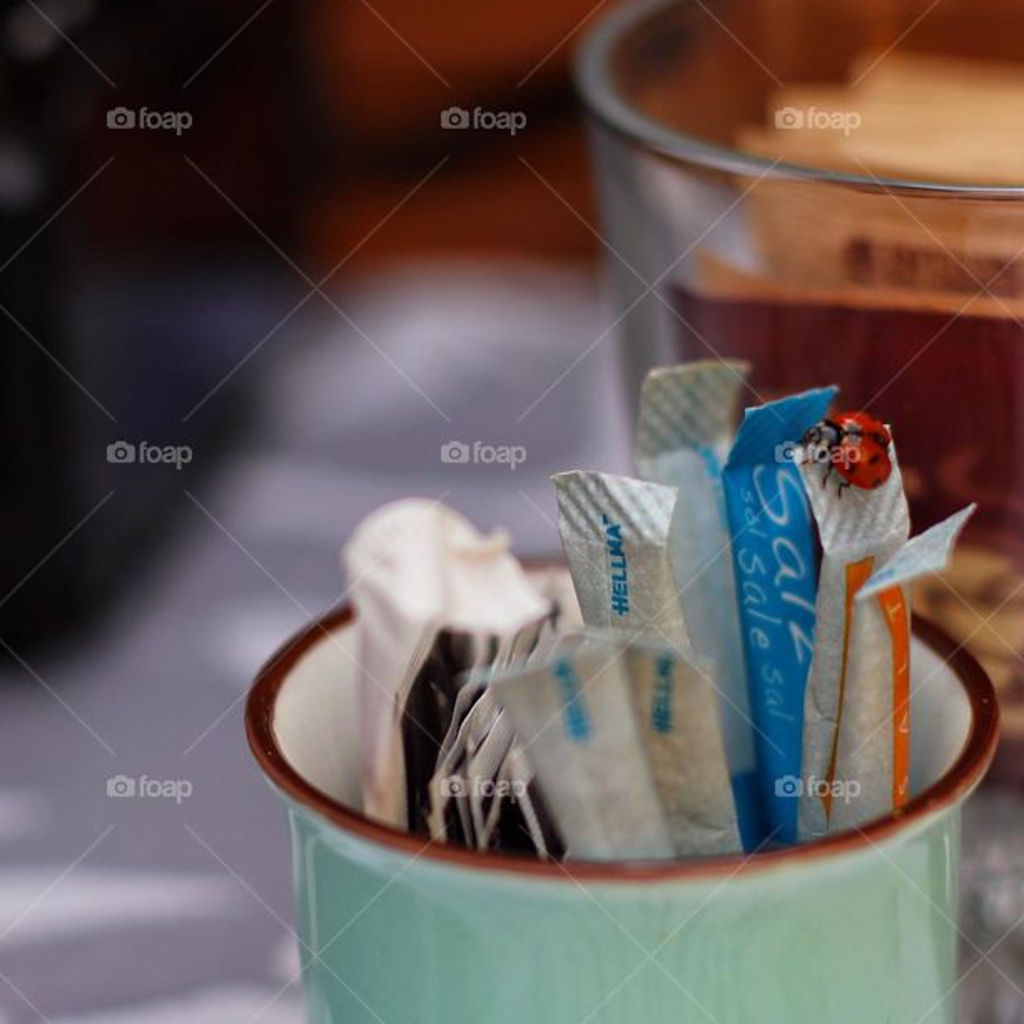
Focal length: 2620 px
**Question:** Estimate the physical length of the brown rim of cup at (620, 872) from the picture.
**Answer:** Approximately 5.8 centimetres.

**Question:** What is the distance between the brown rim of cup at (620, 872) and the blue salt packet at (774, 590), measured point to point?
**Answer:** Best guess: 3.5 centimetres.

